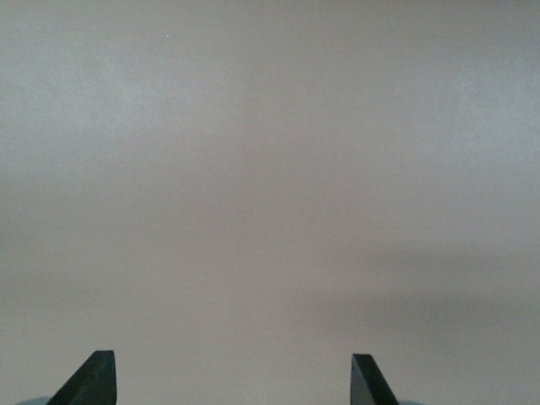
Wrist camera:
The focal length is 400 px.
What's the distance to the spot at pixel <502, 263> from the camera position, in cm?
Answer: around 58.4 centimetres
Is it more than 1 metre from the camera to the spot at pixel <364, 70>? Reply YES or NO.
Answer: NO
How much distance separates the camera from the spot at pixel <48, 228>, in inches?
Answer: around 22.7 inches
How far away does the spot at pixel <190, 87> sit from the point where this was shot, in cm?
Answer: around 55.3 centimetres
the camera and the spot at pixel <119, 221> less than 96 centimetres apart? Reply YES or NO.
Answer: YES
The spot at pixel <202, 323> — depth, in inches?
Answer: around 23.4 inches
